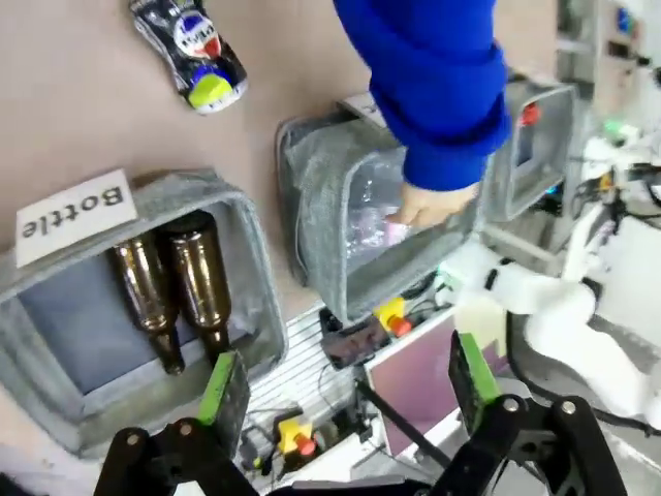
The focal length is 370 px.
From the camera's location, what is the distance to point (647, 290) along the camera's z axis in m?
2.634

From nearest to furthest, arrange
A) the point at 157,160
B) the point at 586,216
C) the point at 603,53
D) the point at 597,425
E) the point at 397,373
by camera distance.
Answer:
the point at 597,425 < the point at 157,160 < the point at 397,373 < the point at 603,53 < the point at 586,216

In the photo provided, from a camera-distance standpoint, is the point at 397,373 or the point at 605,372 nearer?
the point at 605,372

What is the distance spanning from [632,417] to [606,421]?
6.9 centimetres

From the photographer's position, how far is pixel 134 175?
0.309m

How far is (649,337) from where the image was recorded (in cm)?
291.9

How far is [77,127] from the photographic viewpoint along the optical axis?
0.844ft

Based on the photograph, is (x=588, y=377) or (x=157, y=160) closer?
(x=157, y=160)

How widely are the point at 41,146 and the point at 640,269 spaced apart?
12.596 ft

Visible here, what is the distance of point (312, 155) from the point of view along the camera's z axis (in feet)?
1.157

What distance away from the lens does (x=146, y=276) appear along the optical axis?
0.981 feet

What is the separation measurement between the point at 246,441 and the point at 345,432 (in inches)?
11.42

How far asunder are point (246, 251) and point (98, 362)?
8.39 inches

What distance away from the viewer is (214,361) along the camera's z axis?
1.350 feet

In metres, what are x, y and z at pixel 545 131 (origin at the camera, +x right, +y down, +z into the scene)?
(0.480, -0.272, 0.712)

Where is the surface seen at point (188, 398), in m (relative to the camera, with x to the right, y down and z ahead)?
(-0.160, 0.162, 0.378)

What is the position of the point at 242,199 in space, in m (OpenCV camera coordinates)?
(-0.075, -0.045, 0.309)

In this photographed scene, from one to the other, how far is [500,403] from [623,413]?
0.827m

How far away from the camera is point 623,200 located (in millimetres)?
1999

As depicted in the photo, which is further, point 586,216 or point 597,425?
point 586,216

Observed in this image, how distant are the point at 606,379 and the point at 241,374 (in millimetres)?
826

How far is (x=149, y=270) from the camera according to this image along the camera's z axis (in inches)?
11.79

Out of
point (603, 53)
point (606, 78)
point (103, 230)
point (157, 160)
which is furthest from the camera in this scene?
point (606, 78)
